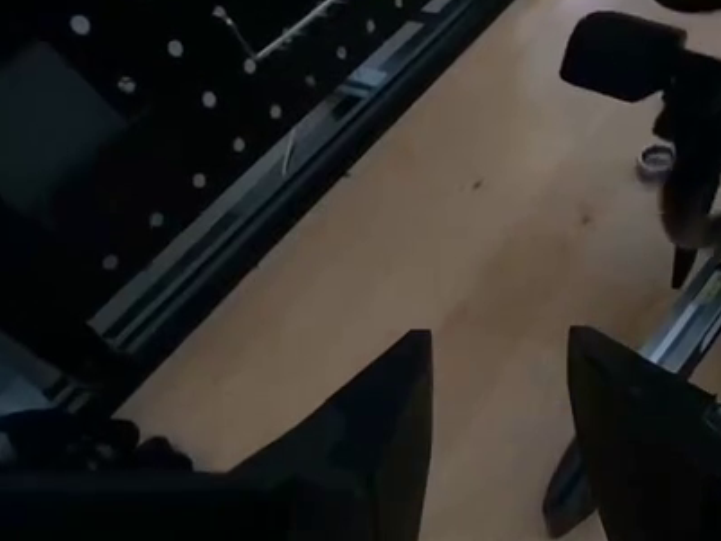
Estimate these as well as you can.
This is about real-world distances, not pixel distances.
Straight-line distance, the point at (x=525, y=248) to the point at (x=322, y=11): 19.5 centimeters.
Along the camera's viewing axis, the point at (x=78, y=87) is 28.1 centimeters out.
The photo places the point at (x=74, y=38) at a depth of 27.7 centimeters.
Looking through the camera, the point at (x=151, y=371) is about 34.5 centimeters away.
Looking at the point at (x=525, y=248) and the point at (x=353, y=132), the one further back is the point at (x=353, y=132).
In the comparison between the point at (x=322, y=11) and the point at (x=106, y=168), the closer to the camera is the point at (x=106, y=168).
